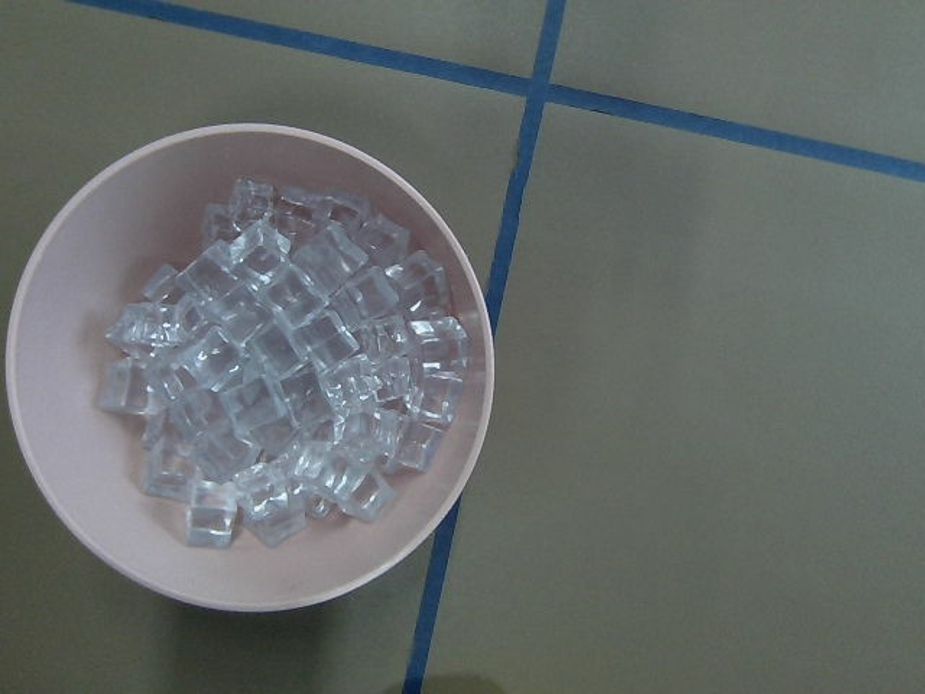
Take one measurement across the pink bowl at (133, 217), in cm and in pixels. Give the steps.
Actual size ~ 20.0 cm
Opposite edges: (249, 125), (249, 610)
Size in pixels = 610 - 125 = 485 px
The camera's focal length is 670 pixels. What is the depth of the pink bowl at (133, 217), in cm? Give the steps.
Distance = focal length * actual size / size in pixels = 670 * 20.0 / 485 = 27.6 cm
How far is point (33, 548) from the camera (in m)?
0.37
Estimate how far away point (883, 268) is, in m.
0.37
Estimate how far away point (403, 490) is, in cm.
32.5
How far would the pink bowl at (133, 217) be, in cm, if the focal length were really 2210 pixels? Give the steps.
Distance = focal length * actual size / size in pixels = 2210 * 20.0 / 485 = 91.1 cm
